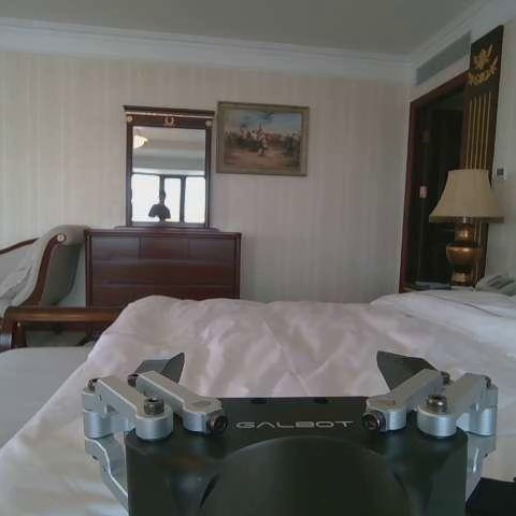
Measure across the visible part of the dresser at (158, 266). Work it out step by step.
Real span ≈ 113.0 cm
Opposite edges: (86, 267), (239, 265)
Apparent span = √((239 - 86)² + (267 - 265)²) = 153 px
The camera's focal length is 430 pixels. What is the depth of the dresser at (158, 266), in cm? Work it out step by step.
Depth = focal length × real span / apparent span = 430 × 113.0 / 153 = 317.6 cm
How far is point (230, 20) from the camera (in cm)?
322.0
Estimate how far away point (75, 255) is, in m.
3.255
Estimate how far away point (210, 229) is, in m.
3.540
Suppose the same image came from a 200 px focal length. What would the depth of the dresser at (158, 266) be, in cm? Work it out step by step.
Depth = focal length × real span / apparent span = 200 × 113.0 / 153 = 147.7 cm
